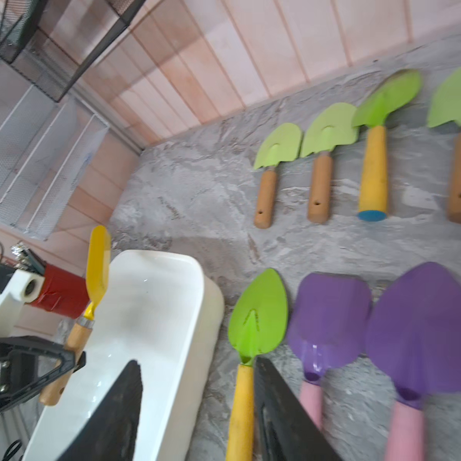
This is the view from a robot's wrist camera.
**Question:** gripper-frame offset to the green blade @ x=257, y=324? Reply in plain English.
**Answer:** It's 6.1 cm right, 12.6 cm down and 14.7 cm forward in the gripper's frame.

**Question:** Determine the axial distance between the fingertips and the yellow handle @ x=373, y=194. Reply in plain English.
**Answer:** It's 18.8 cm.

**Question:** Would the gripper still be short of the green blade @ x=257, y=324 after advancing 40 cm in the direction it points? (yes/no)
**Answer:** No.

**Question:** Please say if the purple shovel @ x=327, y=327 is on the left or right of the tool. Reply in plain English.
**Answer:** The answer is right.

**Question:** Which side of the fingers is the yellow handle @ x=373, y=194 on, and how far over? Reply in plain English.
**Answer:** Something like 17.5 cm right.

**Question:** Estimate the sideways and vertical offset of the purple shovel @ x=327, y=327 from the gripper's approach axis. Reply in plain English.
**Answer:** You'd move 11.6 cm right and 9.6 cm down.

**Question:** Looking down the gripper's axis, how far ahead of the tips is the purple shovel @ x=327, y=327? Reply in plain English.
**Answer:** It's 11.4 cm.

